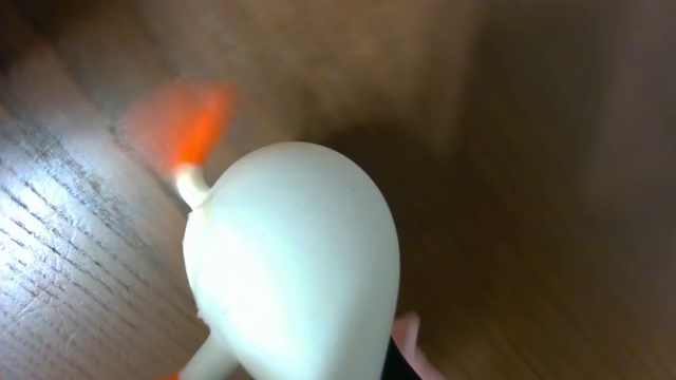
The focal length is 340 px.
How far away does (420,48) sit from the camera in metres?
0.117

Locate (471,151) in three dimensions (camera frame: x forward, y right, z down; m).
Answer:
(0.130, 0.052, -0.014)

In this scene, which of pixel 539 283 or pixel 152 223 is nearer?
pixel 152 223

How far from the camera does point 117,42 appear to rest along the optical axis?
9.9cm

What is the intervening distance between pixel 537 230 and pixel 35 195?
0.605ft

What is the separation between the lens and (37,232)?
0.107 metres

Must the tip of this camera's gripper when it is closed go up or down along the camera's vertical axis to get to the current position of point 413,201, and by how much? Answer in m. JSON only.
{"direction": "up", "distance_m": 0.030}

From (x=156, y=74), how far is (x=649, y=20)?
0.180m

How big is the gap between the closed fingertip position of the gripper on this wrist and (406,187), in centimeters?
5.6

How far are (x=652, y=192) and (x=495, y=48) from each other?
10.5 cm

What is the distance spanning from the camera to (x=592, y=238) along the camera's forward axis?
0.501ft

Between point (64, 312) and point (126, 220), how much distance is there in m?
0.040

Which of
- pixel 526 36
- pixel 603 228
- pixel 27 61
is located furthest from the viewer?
pixel 603 228

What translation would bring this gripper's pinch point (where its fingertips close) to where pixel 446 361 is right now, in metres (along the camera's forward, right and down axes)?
(0.058, 0.050, 0.043)

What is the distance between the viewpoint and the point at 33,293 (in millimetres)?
112

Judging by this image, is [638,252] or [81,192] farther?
[638,252]

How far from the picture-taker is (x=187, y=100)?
10.7 cm

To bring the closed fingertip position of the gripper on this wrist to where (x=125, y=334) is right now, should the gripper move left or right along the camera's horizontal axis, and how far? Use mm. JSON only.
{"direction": "left", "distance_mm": 75}

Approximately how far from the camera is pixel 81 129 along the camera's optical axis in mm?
103

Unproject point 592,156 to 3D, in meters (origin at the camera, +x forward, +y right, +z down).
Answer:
(0.142, 0.108, -0.013)

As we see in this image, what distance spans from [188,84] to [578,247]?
0.564 ft

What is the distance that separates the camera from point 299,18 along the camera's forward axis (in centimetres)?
10.7

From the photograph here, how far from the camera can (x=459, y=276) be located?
0.470 feet

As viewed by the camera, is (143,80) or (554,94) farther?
(554,94)

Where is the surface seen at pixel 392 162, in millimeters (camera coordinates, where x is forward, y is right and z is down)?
(125, 21, -10)

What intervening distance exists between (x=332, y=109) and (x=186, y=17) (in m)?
0.052

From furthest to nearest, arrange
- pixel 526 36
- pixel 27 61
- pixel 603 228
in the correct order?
pixel 603 228 > pixel 526 36 > pixel 27 61
